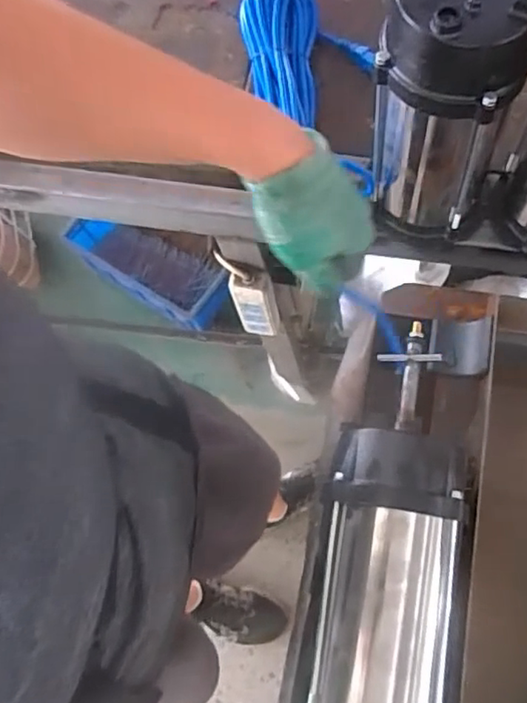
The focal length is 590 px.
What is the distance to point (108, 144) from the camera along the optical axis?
41.3 centimetres

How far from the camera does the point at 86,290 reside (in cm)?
144.9

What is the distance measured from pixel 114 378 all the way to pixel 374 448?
0.712ft

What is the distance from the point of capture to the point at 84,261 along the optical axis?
1.457 metres

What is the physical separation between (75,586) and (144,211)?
1.612 feet

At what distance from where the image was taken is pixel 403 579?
0.424 metres

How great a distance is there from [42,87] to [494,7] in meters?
0.320

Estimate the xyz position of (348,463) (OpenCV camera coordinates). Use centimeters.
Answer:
(7.4, 9.4, 47.9)

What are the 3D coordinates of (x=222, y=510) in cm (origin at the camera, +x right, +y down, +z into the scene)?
(-3.7, 17.3, 64.2)

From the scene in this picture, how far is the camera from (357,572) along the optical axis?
1.445 feet

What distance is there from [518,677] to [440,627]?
1.181 feet

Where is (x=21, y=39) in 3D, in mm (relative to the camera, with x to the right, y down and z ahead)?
(-135, -180, 378)

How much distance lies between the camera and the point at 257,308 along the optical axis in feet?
2.848

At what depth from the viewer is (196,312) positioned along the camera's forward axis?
4.640 ft

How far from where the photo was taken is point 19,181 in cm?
73.6

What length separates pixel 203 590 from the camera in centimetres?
119.9

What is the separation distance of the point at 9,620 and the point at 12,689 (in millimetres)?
40

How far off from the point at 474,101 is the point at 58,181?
489 mm
